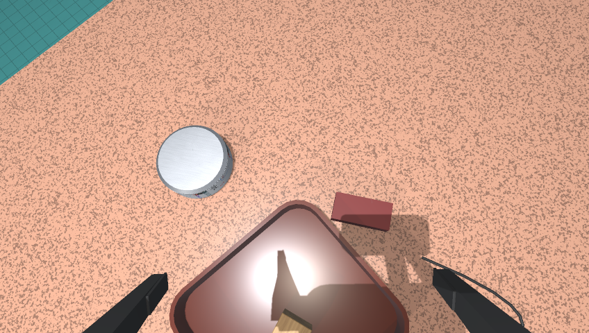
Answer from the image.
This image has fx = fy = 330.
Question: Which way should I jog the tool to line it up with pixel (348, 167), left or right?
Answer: The side of the gripper that pixel (348, 167) is on is the right.

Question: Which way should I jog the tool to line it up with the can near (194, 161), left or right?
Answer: The side of the gripper that the can near (194, 161) is on is the left.

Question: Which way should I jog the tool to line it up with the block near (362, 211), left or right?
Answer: The side of the gripper that the block near (362, 211) is on is the right.

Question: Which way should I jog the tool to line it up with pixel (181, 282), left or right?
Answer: The side of the gripper that pixel (181, 282) is on is the left.

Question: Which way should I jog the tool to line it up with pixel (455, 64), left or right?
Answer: The side of the gripper that pixel (455, 64) is on is the right.

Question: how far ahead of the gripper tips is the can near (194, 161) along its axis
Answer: The axial distance from the jaws to the can near (194, 161) is 254 millimetres.

